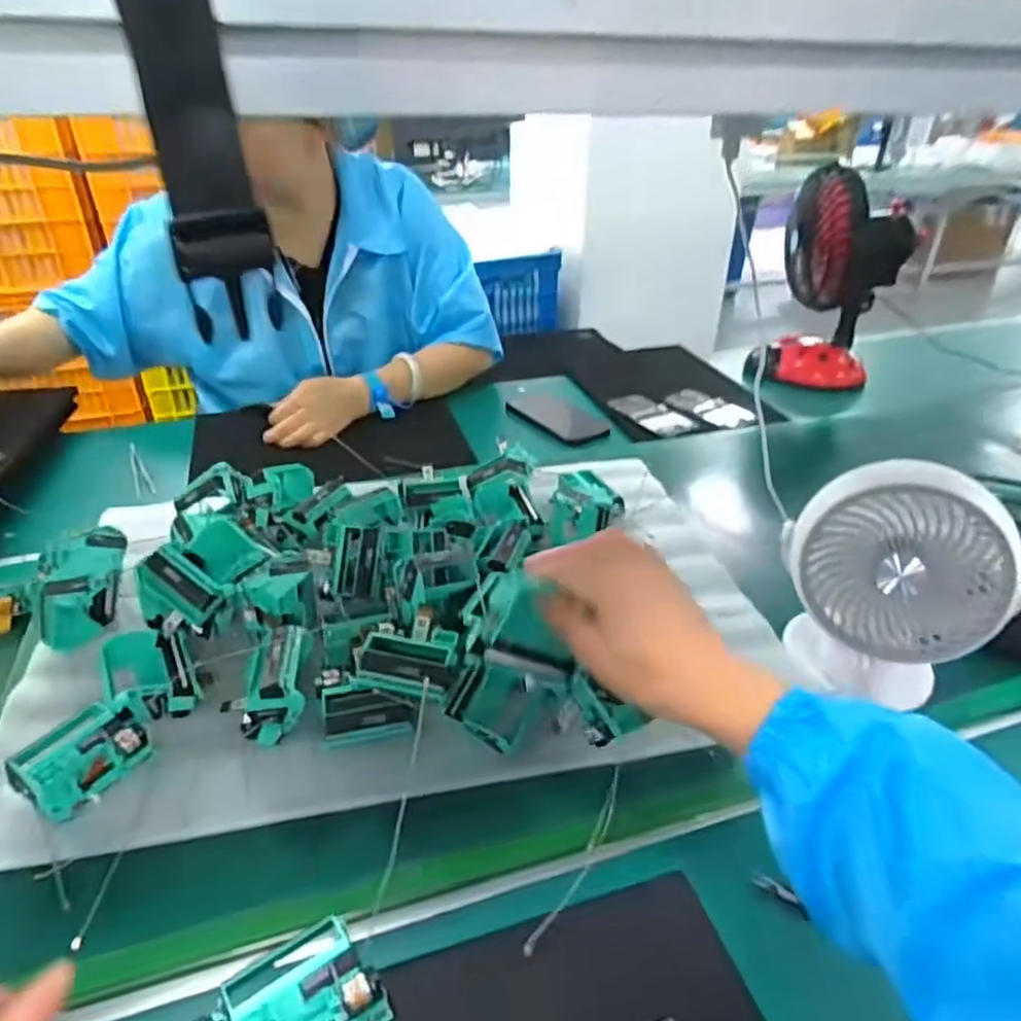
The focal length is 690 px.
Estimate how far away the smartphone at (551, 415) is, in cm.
103.8
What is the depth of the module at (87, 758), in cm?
47.6
